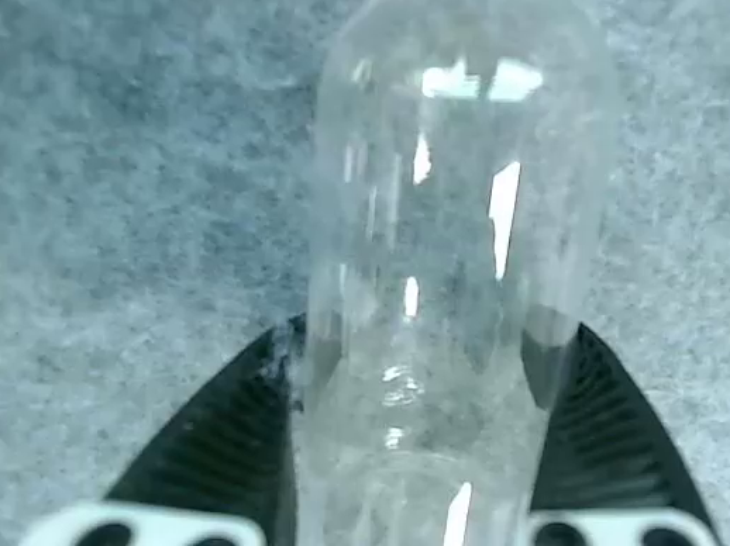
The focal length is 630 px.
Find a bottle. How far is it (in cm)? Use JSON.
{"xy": [464, 116], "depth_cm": 10.1}
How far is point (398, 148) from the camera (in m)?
0.10
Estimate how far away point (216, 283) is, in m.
0.12
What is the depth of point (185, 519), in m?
0.07
